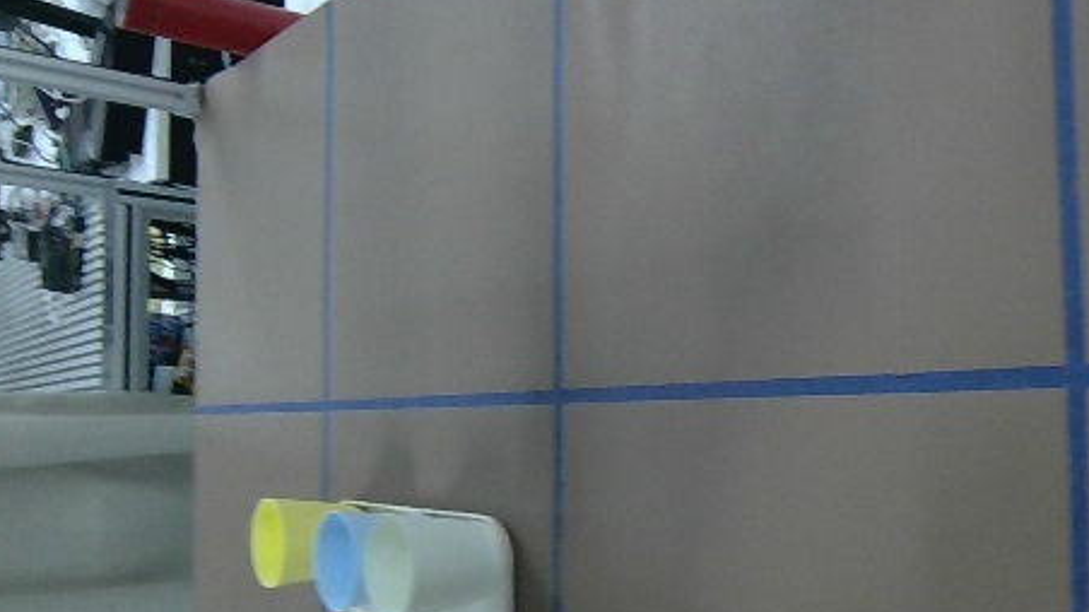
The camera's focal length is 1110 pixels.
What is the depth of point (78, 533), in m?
1.81
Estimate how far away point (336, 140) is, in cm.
108.4
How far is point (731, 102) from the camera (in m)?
0.66
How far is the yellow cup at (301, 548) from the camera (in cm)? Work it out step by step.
Physical size ≈ 7.0 cm
Edges: (301, 499), (301, 581)
Apparent size = 581 − 499 = 82 px
Distance from the camera = focal length × physical size ÷ apparent size = 1110 × 7.0 ÷ 82 = 94.8 cm
